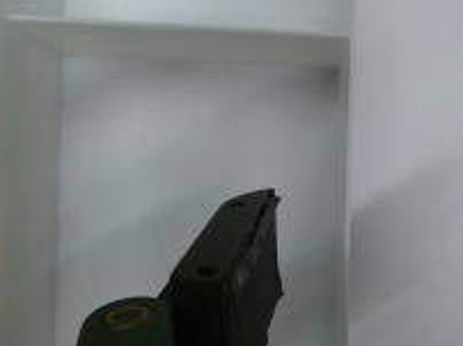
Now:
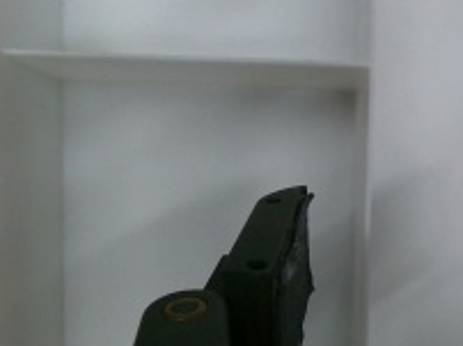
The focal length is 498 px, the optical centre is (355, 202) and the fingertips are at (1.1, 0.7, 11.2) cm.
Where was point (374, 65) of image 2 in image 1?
[356, 49]
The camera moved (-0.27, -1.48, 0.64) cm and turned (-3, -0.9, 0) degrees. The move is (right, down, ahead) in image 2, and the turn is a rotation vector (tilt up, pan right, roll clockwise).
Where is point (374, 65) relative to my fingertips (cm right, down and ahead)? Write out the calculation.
Same point in image 1: (356, 49)
Lens distortion: small
Without the rotation = (356, 49) rotated by (3, 0.9, 0) degrees = (364, 20)
Disparity in y = 20 - 65 = -45 px
Pixels from centre = 20 - 202 = -182 px
Depth = (focal length × move down - pixels from centre × move ahead) / disparity = (498 × (-1.48) - (-182) × 0.64) / (-45) = (-737.04 - (-116.48)) / (-45) = -620.56 / (-45) = 13.8 cm
Right of the camera = (x - centre x) × depth / focal length = (374 - 355) × 13.8 / 498 = 0.5 cm
Down from the camera = (y - centre y) × depth / focal length = (65 - 202) × 13.8 / 498 = -3.8 cm
From the fingertips = (right, down, depth) - fingertips = (0.5, -3.8, 13.8) - (1.1, 0.7, 11.2) = (-0.6, -4.5, 2.6) cm
Between the fingers? no
